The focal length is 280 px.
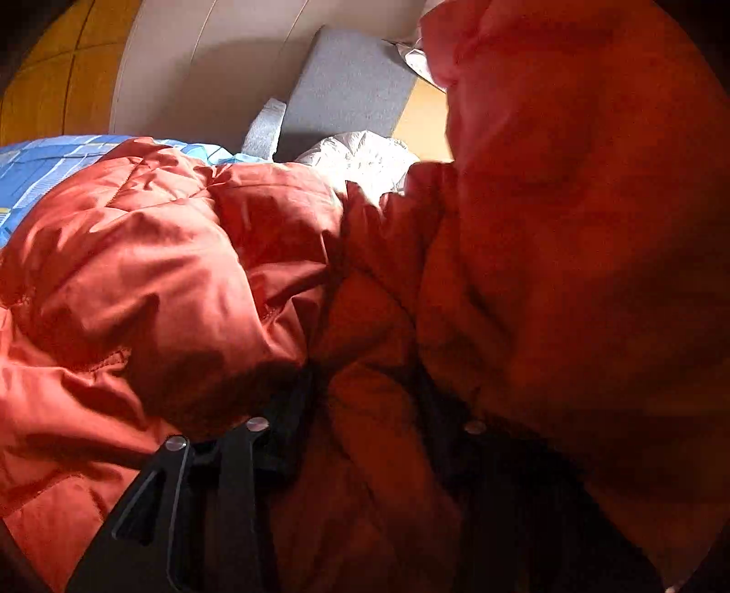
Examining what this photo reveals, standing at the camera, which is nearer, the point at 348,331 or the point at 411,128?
the point at 348,331

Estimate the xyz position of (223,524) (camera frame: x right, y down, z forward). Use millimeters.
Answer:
(-29, 45, 40)

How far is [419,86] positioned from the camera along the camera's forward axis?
753mm

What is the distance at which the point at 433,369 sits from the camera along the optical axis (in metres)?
0.089

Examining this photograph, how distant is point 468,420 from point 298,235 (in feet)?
0.298

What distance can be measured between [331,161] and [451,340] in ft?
2.151

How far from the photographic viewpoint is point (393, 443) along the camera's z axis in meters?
0.076

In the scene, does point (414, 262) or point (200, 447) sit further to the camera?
point (414, 262)

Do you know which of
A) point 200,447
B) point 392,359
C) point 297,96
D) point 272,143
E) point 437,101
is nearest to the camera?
point 200,447

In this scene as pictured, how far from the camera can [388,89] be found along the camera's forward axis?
0.740 m

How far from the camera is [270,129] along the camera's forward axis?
46.3 centimetres

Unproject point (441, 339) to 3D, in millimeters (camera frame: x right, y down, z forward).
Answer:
(25, 10, 87)

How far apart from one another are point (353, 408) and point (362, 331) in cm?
2.6

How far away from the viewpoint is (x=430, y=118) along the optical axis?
837 millimetres

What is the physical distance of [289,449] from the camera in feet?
0.213

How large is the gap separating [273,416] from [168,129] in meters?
1.410

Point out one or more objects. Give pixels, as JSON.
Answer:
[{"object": "jacket", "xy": [584, 228]}]

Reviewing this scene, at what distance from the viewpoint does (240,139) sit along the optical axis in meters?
0.975
